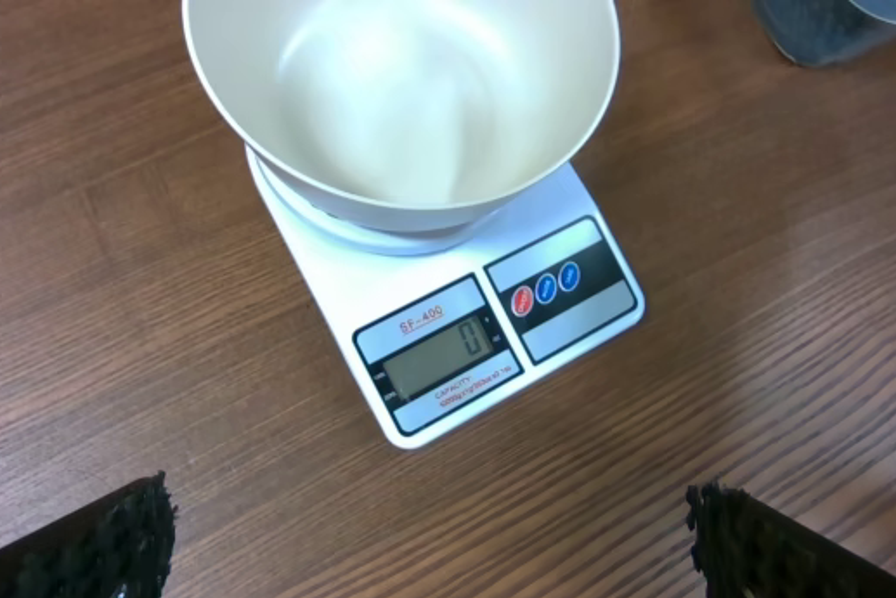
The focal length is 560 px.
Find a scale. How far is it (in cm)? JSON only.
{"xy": [467, 309], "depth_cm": 27.4}
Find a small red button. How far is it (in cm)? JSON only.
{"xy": [524, 295], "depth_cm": 28.1}
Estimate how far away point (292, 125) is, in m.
0.26
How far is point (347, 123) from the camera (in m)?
0.27
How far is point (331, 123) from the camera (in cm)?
26.7
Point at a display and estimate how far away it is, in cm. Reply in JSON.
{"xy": [458, 345], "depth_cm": 27.1}
